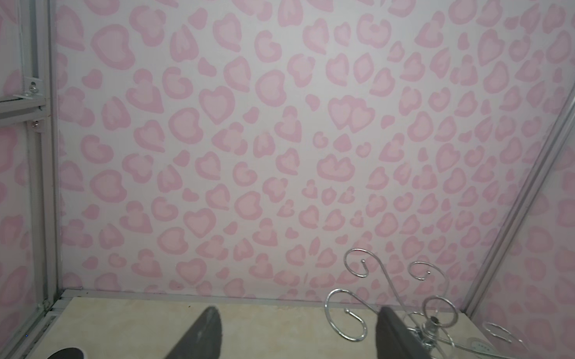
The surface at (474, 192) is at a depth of 743 mm.
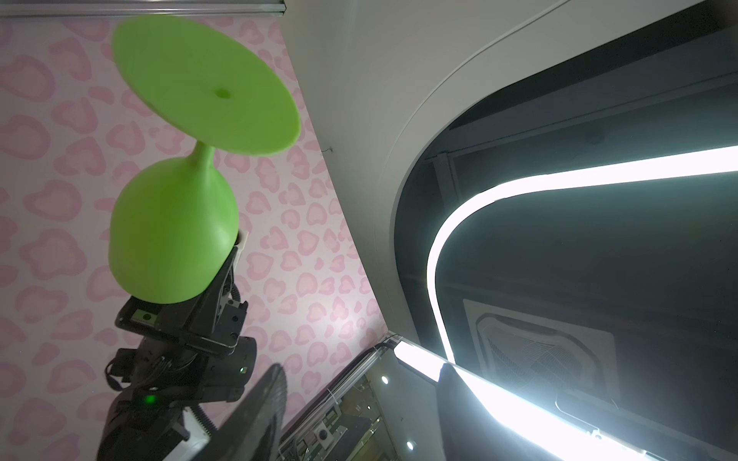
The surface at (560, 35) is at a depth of 1100 mm.
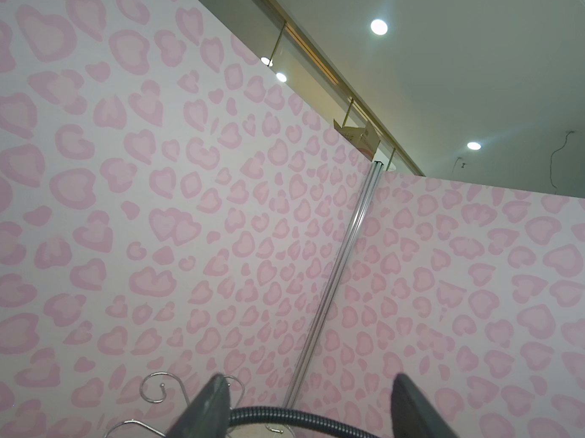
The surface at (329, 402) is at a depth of 946 mm.
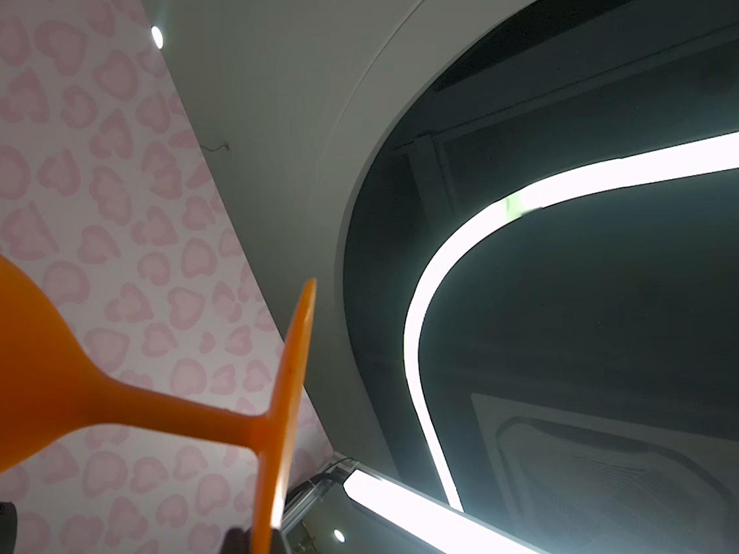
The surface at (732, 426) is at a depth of 1855 mm.
